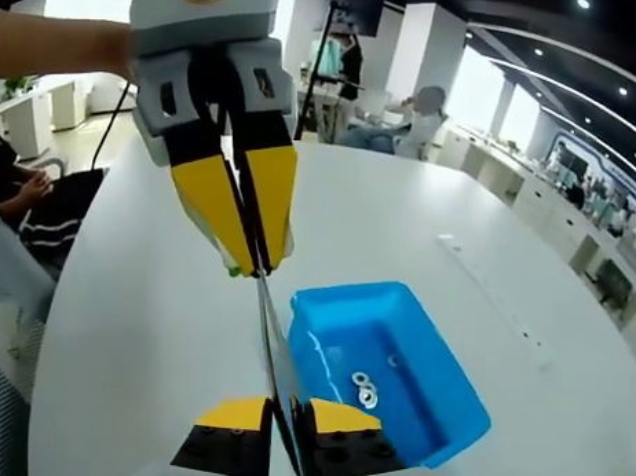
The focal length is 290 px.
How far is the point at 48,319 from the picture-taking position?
0.592ft

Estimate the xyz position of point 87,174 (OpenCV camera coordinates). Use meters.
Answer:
(-0.757, -0.241, 0.737)

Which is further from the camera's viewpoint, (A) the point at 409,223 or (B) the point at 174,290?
(A) the point at 409,223

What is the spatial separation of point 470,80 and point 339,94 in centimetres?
326.0

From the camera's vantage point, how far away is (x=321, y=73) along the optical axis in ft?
5.50

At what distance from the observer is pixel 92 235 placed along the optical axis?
29.0cm

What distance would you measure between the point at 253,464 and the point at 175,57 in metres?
0.17

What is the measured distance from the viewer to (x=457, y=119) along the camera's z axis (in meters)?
4.15

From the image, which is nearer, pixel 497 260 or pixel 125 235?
pixel 125 235

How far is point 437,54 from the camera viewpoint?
327.1 cm

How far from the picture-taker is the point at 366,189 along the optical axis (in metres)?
0.60

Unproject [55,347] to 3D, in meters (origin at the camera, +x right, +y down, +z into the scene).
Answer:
(-0.228, 0.090, 0.164)

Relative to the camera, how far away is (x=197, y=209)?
0.10 m

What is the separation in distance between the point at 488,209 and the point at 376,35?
1.33m

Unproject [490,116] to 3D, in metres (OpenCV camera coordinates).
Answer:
(3.143, -2.262, 4.285)

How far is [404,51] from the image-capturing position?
3.49 metres

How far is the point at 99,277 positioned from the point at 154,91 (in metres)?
0.23

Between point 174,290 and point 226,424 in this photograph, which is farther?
point 174,290

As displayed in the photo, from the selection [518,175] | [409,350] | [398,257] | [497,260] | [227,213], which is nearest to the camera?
[227,213]

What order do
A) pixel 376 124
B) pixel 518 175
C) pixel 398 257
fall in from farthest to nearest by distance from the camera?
pixel 518 175 > pixel 376 124 > pixel 398 257

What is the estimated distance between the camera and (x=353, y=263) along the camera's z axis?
0.38 meters

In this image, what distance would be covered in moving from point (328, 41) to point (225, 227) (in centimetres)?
193.2

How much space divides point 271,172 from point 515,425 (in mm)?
343
